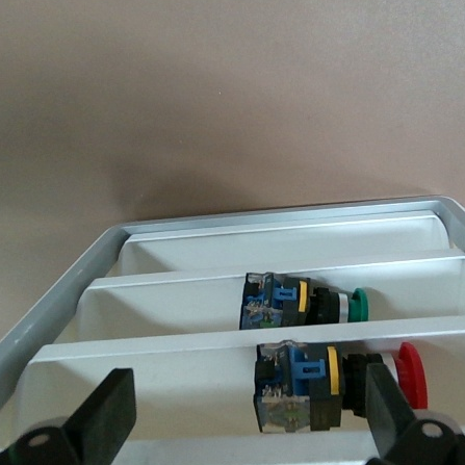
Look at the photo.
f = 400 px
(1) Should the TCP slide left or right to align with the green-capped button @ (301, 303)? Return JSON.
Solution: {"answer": "right"}
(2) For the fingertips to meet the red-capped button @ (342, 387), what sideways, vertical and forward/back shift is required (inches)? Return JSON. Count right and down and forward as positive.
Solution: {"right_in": 1.5, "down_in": 0.4, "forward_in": 0.4}
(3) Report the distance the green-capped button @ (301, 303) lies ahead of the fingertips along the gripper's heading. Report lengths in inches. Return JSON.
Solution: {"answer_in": 3.0}
